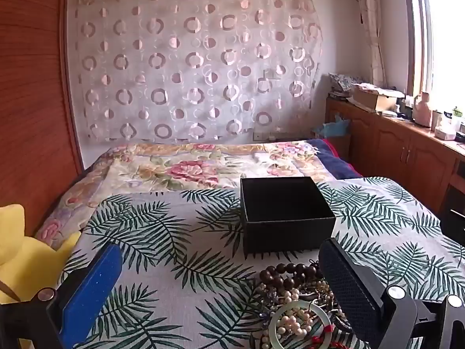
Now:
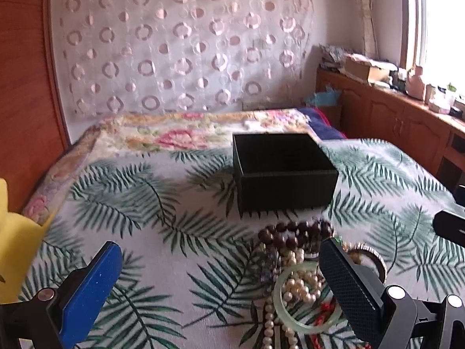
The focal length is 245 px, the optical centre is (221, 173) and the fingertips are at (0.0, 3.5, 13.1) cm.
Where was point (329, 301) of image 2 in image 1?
[319, 335]
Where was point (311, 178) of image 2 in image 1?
[310, 223]
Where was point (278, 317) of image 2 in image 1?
[273, 347]
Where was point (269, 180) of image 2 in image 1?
[270, 227]
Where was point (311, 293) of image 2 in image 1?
[303, 328]
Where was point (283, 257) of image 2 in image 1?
[280, 296]
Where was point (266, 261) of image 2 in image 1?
[265, 299]
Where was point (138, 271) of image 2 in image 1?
[152, 303]
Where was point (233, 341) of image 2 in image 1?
out of view
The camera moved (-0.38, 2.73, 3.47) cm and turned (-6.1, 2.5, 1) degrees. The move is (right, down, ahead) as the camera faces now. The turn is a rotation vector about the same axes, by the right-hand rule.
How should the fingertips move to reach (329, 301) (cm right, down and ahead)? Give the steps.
Same point in image 1: (319, 335)
Lens distortion: too large to triangulate
Depth ≈ 19.7 cm
Right of the camera ≈ 10.6 cm
Down from the camera ≈ 12.5 cm
From the fingertips = (right, down, depth) − fingertips = (10.6, 12.5, 19.7) − (0.0, 3.5, 13.1) = (10.6, 9.0, 6.6) cm
If I closed now, would that point be between the fingertips? no
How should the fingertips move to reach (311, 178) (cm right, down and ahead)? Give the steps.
Same point in image 1: (310, 223)
Lens distortion: too large to triangulate
Depth ≈ 28.8 cm
Right of the camera ≈ 11.2 cm
Down from the camera ≈ 0.6 cm
From the fingertips = (right, down, depth) − fingertips = (11.2, 0.6, 28.8) − (0.0, 3.5, 13.1) = (11.2, -2.9, 15.7) cm
If I closed now, would that point be between the fingertips? no
